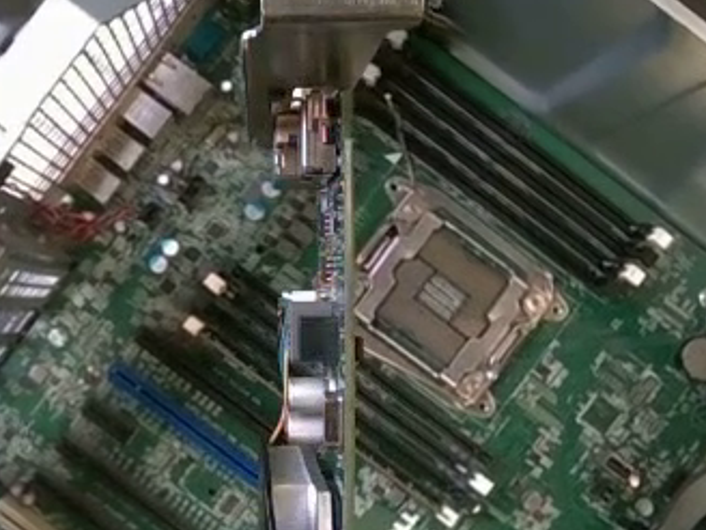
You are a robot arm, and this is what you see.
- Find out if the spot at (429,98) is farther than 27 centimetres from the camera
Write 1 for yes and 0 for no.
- 1
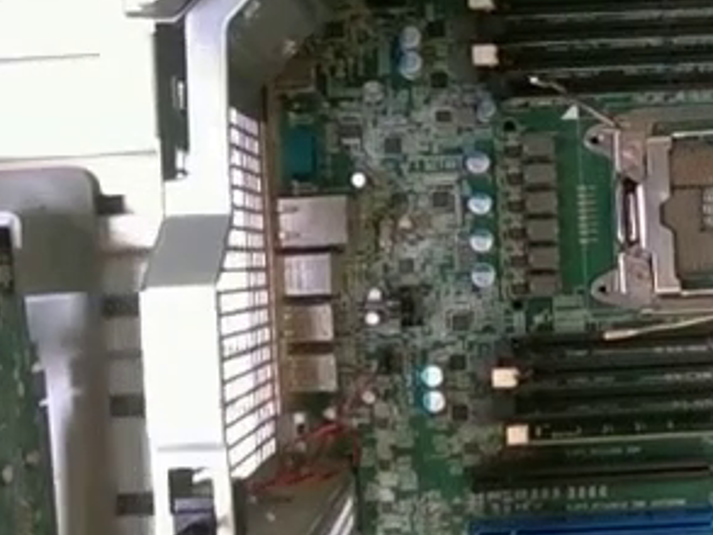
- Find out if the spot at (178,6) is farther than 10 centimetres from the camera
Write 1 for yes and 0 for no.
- 1
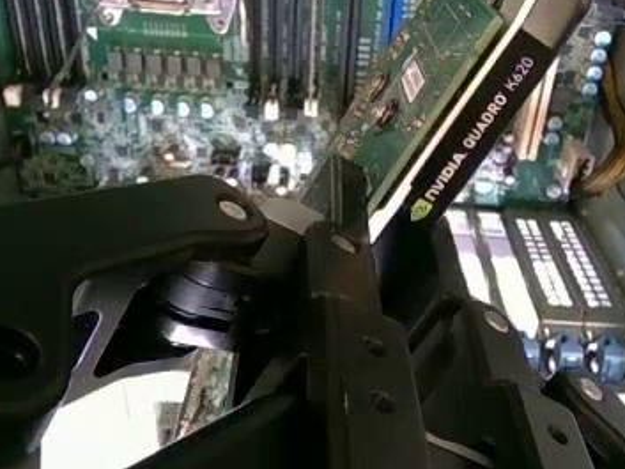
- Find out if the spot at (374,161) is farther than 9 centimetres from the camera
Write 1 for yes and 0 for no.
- 1
